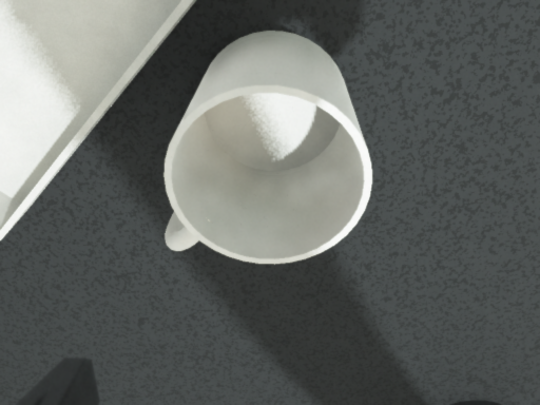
[INFO] fingertip-to-spot at pixel (532, 340) lateral offset: Right: 8in.
[INFO] the spot at pixel (10, 133) along-axis offset from the fingertips: 8in.
[INFO] sideways alignment to the spot at pixel (169, 256): Left: 3in.
[INFO] fingertips to the mug along approach axis: 8in.
[INFO] TCP to the spot at pixel (532, 340) along tool axis: 9in.
[INFO] the mug L/R of the gripper: Left.
